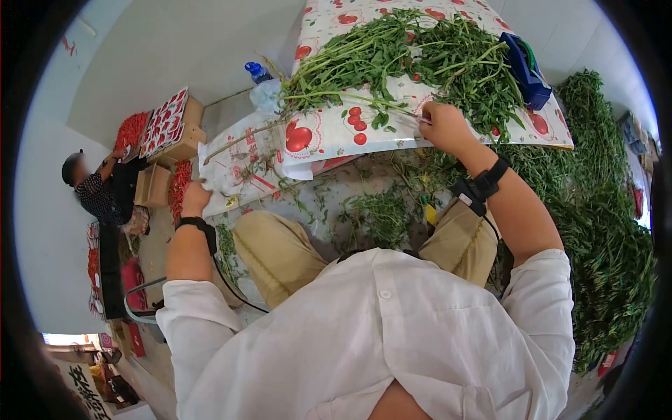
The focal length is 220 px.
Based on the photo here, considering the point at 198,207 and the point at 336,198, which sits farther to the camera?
the point at 336,198

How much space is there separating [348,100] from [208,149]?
42.64 inches

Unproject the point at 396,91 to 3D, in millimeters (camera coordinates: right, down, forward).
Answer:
(122, -255, 404)

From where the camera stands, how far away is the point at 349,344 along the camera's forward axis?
0.176 metres

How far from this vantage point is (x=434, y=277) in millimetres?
242

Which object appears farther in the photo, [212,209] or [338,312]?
[212,209]

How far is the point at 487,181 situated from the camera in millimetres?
259

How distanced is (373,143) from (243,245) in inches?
13.82

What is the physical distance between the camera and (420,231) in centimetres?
82.2

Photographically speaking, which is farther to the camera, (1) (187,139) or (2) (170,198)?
(2) (170,198)

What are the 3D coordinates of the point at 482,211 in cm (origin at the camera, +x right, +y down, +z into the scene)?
(24.0, 0.3, 30.5)

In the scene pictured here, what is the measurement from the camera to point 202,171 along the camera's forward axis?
3.529 feet

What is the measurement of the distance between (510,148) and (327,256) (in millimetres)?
908

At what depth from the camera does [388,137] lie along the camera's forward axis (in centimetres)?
39.2

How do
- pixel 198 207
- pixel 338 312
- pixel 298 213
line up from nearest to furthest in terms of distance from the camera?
pixel 338 312
pixel 198 207
pixel 298 213

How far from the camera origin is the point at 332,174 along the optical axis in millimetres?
939

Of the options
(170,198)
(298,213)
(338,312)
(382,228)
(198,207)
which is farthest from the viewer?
(170,198)

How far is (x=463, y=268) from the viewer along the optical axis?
0.375 m

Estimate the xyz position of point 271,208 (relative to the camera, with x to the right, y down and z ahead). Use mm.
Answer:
(-326, -5, 984)

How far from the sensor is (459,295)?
0.669ft

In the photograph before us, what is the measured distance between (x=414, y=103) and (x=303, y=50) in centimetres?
36.1

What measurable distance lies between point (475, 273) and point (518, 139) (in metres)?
0.313

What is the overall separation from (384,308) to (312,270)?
28.4cm
